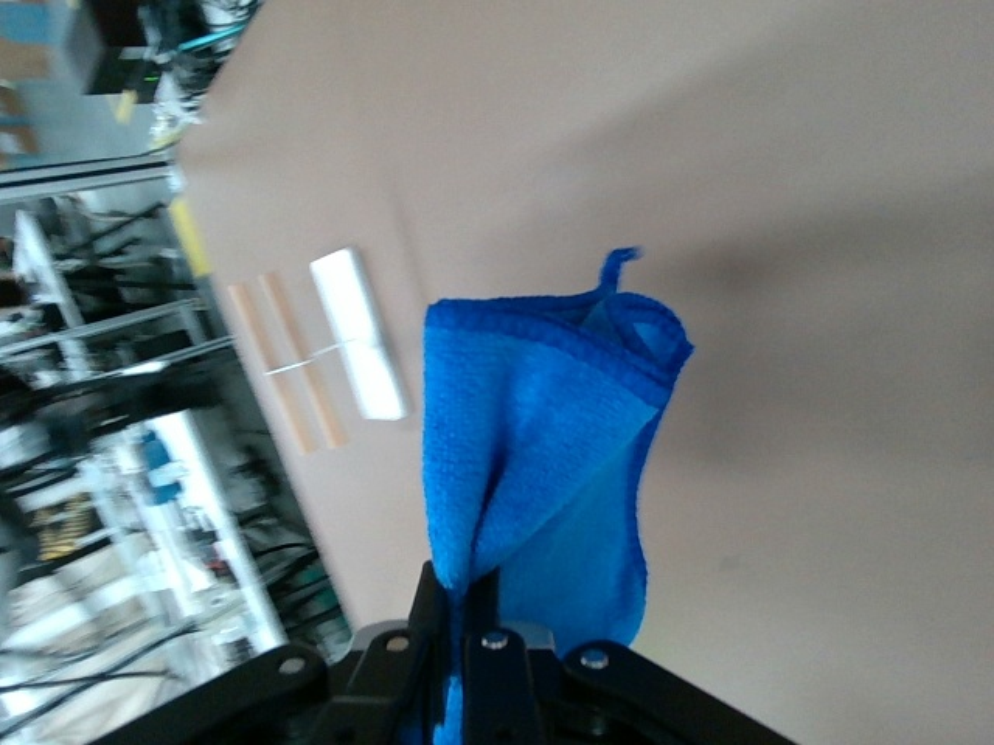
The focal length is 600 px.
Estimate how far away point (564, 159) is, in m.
0.488
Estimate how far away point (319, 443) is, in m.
1.069
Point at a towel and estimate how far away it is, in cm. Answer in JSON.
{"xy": [547, 388], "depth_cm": 15.6}
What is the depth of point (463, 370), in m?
0.156
